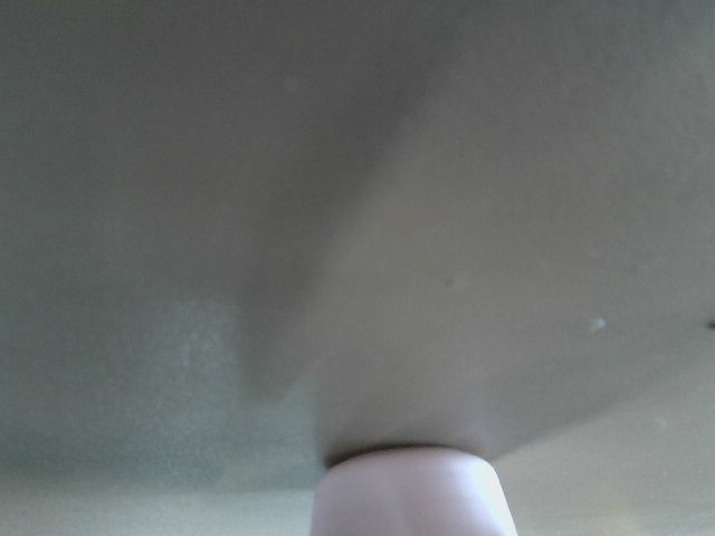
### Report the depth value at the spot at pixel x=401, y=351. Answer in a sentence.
I'd estimate 9.7 centimeters.

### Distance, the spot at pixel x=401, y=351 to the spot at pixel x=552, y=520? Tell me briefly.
Best guess: 25.0 centimeters.

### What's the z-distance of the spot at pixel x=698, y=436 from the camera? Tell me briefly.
15.9 centimeters.

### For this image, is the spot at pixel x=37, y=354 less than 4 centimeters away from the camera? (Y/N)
N.

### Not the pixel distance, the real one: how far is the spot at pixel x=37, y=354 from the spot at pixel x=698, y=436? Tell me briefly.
~17.9 centimeters

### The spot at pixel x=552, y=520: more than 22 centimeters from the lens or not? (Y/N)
Y.

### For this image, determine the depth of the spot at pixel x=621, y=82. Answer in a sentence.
I'd estimate 5.0 centimeters.

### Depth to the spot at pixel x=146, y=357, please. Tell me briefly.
9.3 centimeters or so.

